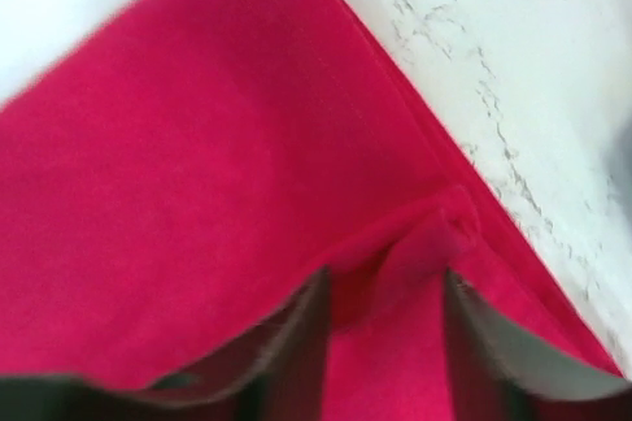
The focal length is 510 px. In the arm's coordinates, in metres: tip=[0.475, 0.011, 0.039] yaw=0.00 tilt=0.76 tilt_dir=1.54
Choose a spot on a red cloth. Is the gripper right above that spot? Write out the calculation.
Red cloth: pixel (231, 143)
Where the gripper would land: (385, 277)
Offset right in the picture ≈ -0.048 m
Offset up in the picture ≈ 0.042 m
Picture right, in the arm's axes = (cos(yaw), sin(yaw)) = (cos(0.00), sin(0.00)) = (1.000, 0.000)
Picture up, in the arm's axes = (-sin(yaw), cos(yaw)) = (0.000, 1.000)
Move = offset right · picture right + offset up · picture up = -0.048 · (1.000, 0.000) + 0.042 · (0.000, 1.000) = (-0.048, 0.042) m
New position = tip + move = (0.475, 0.011) + (-0.048, 0.042) = (0.427, 0.053) m
Distance to move = √((-0.048)² + 0.042²) = 0.064 m
Lined up (within 0.02 m)? 0.064 ≥ 0.02, so no
